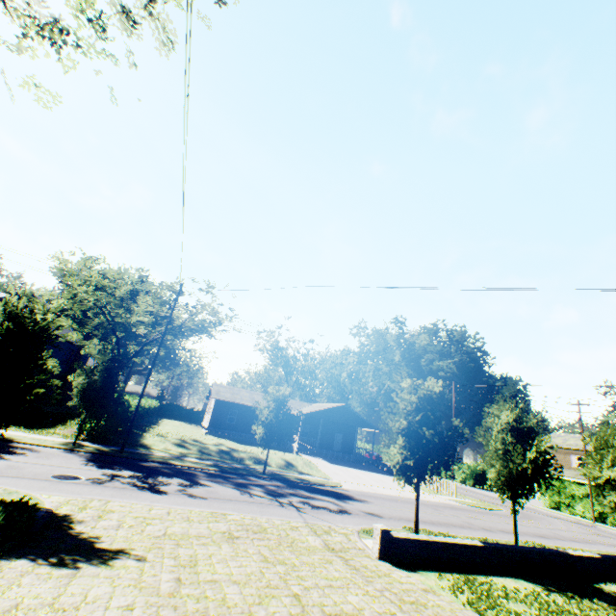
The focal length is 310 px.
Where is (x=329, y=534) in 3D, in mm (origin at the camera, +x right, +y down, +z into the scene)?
(823, 8619, 11711)

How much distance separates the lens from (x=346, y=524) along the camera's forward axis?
45.1 feet

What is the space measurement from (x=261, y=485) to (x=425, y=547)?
34.4 feet

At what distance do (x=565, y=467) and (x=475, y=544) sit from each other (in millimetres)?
49652

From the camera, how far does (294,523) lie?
12.4 metres

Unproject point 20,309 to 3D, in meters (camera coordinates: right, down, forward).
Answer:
(-9.36, 0.05, 10.04)

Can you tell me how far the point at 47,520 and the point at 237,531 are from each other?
17.6 ft

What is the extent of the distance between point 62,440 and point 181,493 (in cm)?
1207

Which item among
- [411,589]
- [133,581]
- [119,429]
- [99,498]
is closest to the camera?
[133,581]

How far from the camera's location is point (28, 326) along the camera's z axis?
34.1 feet

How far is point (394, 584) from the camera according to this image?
8008mm

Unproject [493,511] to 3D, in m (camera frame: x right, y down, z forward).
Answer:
(15.68, 17.23, 26.06)

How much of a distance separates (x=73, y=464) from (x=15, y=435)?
283 inches

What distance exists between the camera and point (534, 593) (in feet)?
32.9

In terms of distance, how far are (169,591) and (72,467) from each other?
40.0ft

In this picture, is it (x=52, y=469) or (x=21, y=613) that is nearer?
(x=21, y=613)

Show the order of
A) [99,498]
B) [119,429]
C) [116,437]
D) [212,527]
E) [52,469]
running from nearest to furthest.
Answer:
1. [212,527]
2. [99,498]
3. [52,469]
4. [116,437]
5. [119,429]

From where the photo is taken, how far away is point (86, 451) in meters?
18.1

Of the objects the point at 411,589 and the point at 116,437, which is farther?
the point at 116,437

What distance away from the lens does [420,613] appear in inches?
256

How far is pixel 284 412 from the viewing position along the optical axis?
22438 millimetres

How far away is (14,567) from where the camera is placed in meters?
5.69

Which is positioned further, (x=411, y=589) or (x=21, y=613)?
(x=411, y=589)
